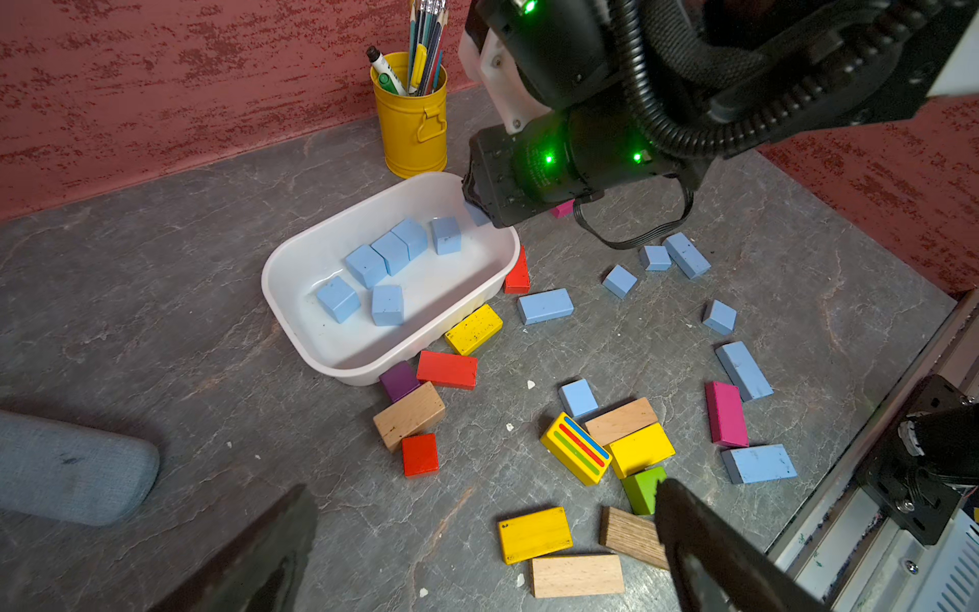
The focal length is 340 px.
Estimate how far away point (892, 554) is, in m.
0.324
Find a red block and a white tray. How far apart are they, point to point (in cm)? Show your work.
Red block: at (450, 371), depth ≈ 35.1 cm
White tray: at (352, 349), depth ≈ 36.4 cm
Difference across the image ≈ 10.7 cm
Depth difference = 36.4 − 35.1 = 1.3 cm
Straight-line distance = √(difference across the image² + depth difference²) = √(10.7² + 1.3²) = 10.8 cm
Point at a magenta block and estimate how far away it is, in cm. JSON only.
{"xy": [729, 432], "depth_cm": 34.9}
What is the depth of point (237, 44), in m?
0.415
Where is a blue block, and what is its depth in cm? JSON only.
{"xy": [739, 364], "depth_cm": 38.7}
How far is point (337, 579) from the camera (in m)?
0.275
